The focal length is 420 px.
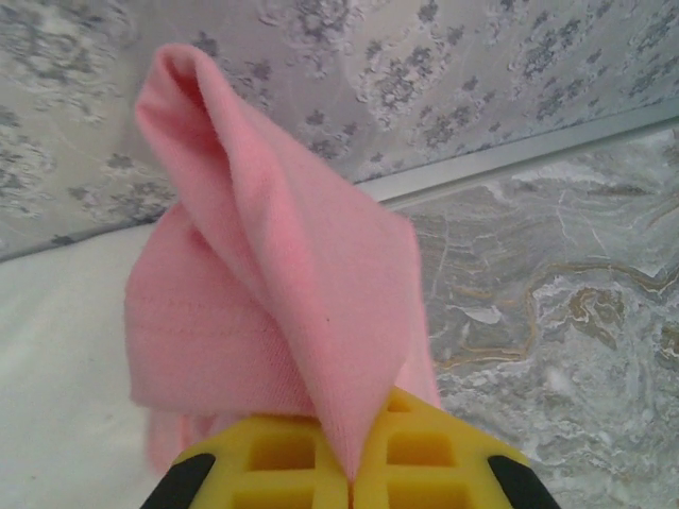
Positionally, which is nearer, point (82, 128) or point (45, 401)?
point (82, 128)

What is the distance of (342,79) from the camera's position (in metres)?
0.238

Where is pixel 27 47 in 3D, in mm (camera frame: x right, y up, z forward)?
(-119, 79, 159)

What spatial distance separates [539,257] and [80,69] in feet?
1.069

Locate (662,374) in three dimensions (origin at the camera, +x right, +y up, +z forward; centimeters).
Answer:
(24.5, -9.1, 31.0)

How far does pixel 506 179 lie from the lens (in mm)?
362

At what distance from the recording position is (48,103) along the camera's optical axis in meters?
0.183

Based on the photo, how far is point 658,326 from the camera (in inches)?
12.82

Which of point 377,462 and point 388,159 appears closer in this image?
point 377,462

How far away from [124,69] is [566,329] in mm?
329

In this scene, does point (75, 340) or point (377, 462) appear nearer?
point (377, 462)

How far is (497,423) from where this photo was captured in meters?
0.281

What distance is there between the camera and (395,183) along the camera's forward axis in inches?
13.64

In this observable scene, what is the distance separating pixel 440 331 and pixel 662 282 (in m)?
0.204

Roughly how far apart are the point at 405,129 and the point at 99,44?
20.4 cm

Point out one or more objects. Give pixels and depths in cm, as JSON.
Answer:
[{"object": "salmon pink t-shirt", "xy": [281, 287], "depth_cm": 6.9}, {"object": "flowery wall", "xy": [445, 74], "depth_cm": 27.0}]

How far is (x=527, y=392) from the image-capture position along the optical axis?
11.48 inches

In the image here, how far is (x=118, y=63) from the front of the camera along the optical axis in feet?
0.585
